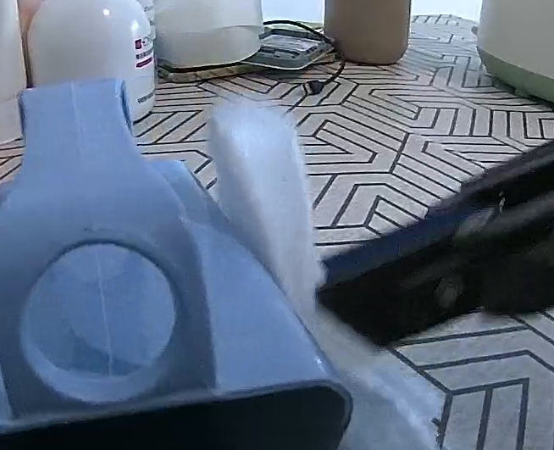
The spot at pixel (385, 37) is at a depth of 0.52 meters.
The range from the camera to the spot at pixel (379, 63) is 0.53 meters.
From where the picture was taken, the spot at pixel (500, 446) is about 0.18 meters away.
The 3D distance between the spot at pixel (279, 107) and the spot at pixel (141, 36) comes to 0.10 meters.
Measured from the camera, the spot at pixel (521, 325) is 0.23 meters away.
